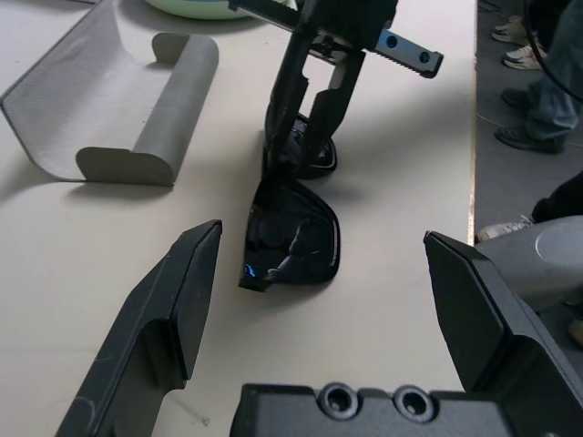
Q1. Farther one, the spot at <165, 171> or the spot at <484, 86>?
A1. The spot at <484, 86> is further away.

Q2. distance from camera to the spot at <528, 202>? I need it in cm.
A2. Somewhere near 120.1 centimetres.

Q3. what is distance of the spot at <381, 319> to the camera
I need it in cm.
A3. That's 18.1 centimetres.

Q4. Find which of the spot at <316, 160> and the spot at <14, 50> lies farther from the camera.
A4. The spot at <14, 50>.

